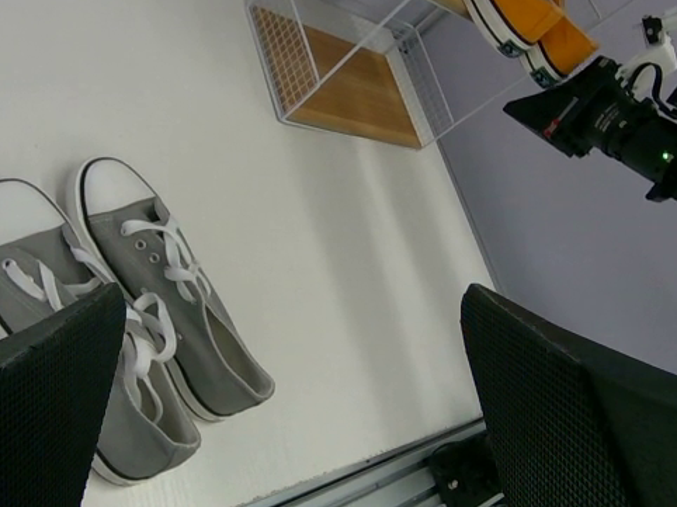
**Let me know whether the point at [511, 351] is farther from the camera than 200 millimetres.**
No.

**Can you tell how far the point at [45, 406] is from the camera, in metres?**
0.100 metres.

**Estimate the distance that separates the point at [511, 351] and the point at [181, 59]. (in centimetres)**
60.9 centimetres.

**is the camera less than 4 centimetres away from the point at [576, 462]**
No.

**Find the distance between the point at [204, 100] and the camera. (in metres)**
0.628 metres.

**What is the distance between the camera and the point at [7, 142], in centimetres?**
44.7 centimetres.

